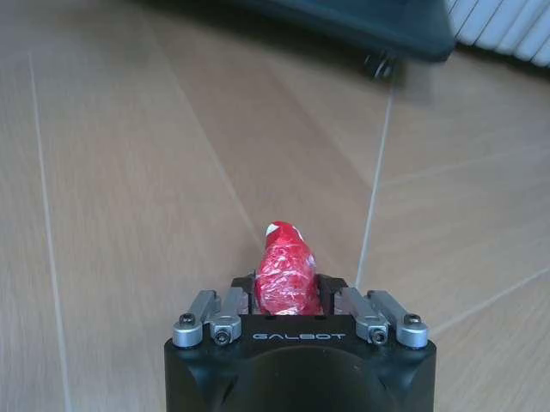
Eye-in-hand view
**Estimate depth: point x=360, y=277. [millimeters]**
About 265 mm.

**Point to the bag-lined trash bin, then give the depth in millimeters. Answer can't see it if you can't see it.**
can't see it

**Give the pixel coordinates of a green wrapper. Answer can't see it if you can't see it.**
can't see it

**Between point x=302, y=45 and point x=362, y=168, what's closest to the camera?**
Point x=362, y=168.

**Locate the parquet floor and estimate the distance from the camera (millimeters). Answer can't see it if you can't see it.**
x=130, y=172, 289 mm

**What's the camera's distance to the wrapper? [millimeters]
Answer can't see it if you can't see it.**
About 191 mm.

